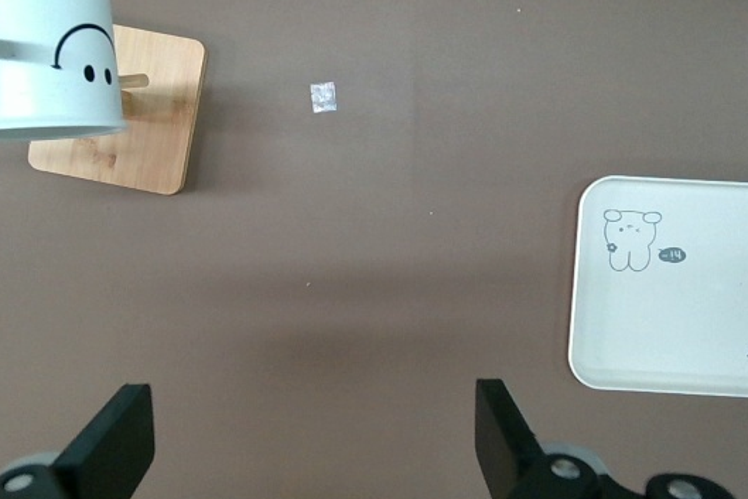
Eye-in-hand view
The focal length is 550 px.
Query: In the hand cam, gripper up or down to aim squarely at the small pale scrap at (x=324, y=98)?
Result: up
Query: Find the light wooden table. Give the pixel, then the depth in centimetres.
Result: Not visible.
